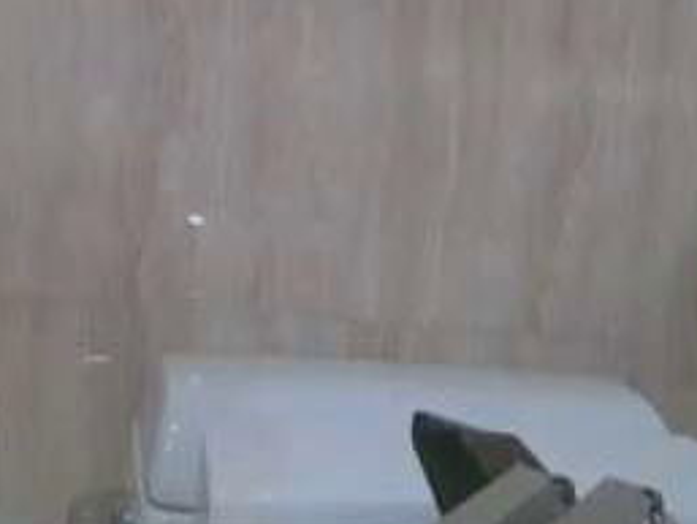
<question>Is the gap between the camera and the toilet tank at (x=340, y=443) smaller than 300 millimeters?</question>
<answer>no</answer>
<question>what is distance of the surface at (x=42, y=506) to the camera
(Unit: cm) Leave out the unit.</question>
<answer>77.2</answer>
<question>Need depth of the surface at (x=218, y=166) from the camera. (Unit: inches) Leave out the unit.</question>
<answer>30.9</answer>
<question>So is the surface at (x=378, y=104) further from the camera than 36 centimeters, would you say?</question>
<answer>yes</answer>
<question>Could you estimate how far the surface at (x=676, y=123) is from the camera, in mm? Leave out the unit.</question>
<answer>920</answer>
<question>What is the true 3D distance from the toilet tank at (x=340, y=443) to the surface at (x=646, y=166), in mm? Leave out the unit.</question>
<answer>443</answer>
